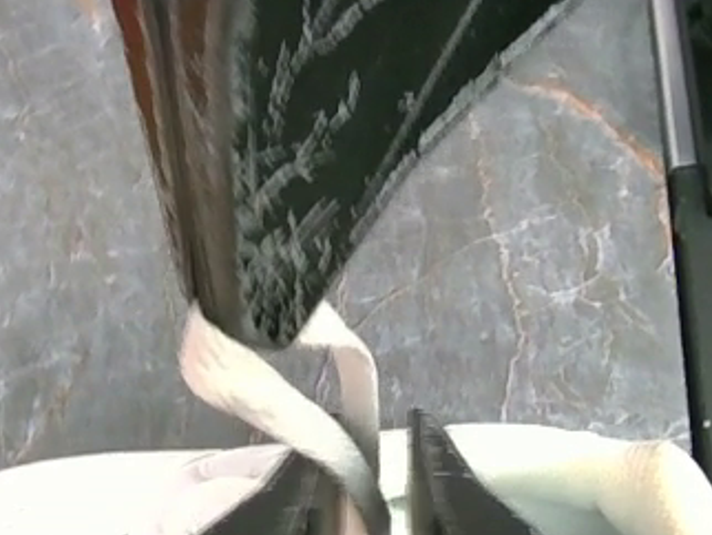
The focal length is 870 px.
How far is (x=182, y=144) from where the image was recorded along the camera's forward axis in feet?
0.301

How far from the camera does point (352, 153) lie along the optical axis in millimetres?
101

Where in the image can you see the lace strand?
[306,421]

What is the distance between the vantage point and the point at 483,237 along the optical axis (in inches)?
14.38

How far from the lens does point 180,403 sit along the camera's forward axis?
33.5 cm

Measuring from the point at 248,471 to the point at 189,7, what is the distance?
18.0cm

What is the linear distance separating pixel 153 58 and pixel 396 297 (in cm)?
27.0

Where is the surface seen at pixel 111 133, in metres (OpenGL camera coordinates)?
(-0.109, 0.059, -0.397)

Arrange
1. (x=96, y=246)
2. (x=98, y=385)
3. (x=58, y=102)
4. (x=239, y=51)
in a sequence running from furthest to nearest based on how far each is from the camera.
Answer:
1. (x=58, y=102)
2. (x=96, y=246)
3. (x=98, y=385)
4. (x=239, y=51)

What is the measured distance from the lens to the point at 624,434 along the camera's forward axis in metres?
0.323

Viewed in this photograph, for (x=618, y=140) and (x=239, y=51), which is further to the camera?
(x=618, y=140)

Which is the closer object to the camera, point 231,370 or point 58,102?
point 231,370

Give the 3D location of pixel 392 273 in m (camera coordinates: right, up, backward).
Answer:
(0.015, -0.003, -0.359)

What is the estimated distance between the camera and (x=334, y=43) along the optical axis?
90 mm

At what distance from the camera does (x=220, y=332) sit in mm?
107

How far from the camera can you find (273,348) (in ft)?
0.363

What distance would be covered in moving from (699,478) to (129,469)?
0.565 ft

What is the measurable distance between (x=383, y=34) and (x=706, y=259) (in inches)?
11.74
